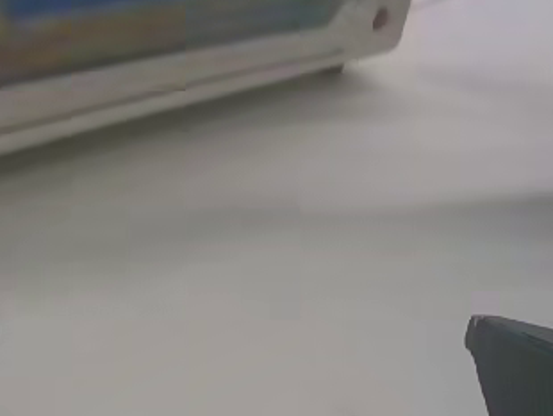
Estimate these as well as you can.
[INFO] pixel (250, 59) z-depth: 0.358 m.
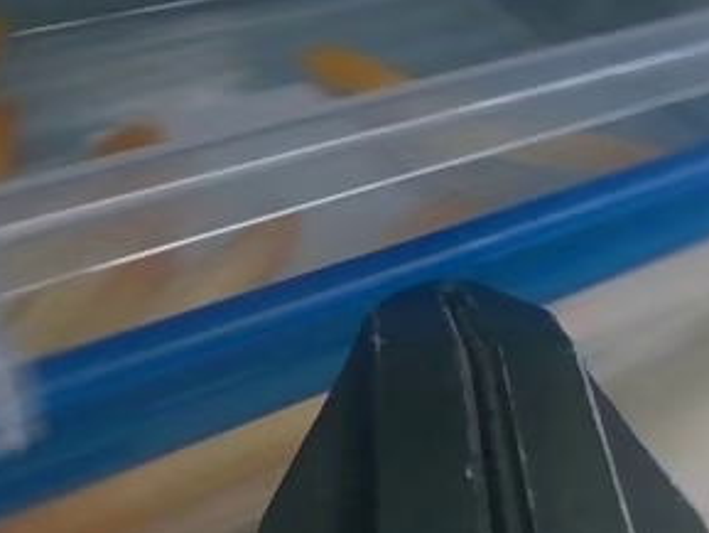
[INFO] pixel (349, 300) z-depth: 0.107 m.
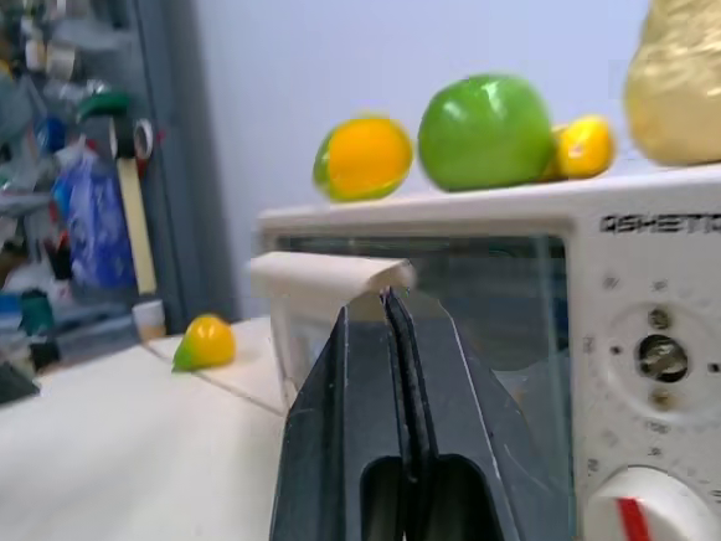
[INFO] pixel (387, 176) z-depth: 0.302 m.
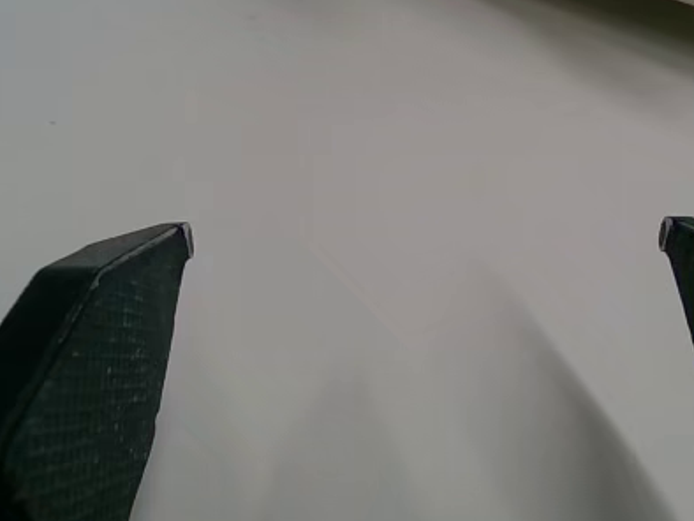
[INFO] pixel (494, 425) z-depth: 0.122 m.
